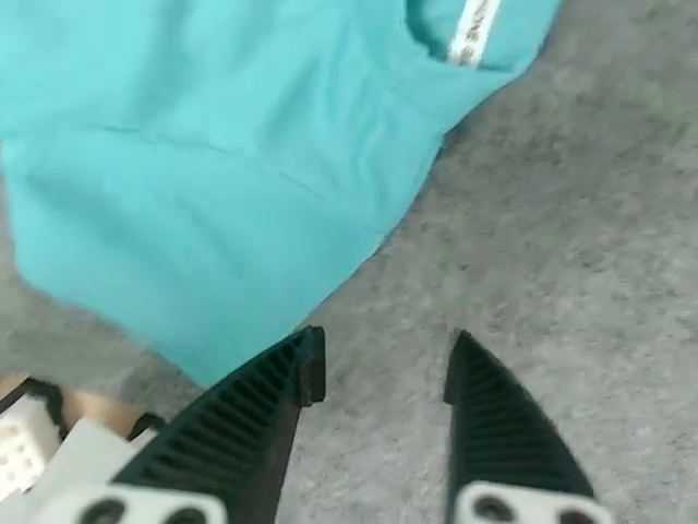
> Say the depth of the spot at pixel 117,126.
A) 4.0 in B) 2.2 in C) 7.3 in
C) 7.3 in
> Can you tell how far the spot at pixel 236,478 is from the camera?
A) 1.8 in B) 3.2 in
B) 3.2 in
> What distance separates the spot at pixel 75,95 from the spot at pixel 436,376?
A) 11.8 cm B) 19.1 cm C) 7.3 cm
B) 19.1 cm
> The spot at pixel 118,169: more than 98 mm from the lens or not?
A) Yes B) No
A) Yes
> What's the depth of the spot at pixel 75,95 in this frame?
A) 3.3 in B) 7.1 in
B) 7.1 in
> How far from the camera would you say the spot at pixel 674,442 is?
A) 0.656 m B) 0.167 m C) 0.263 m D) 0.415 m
C) 0.263 m
